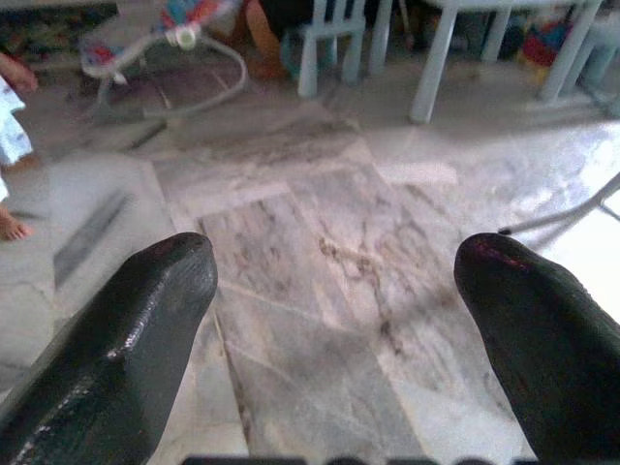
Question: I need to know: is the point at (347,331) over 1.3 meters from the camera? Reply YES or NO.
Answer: NO.

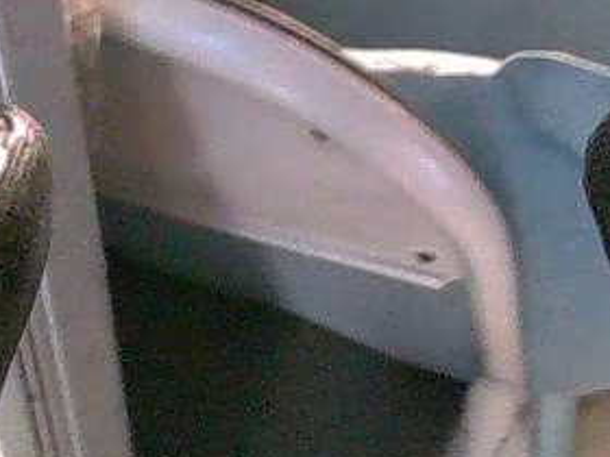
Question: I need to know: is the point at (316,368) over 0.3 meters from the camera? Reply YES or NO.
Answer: YES.

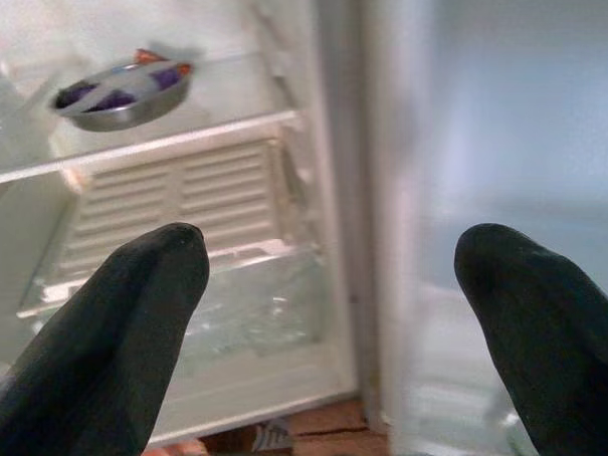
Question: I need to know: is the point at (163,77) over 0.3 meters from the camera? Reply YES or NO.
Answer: YES.

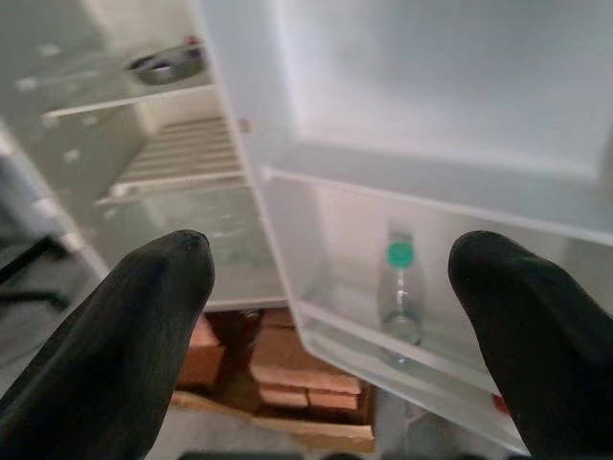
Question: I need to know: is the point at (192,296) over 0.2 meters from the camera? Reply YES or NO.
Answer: NO.

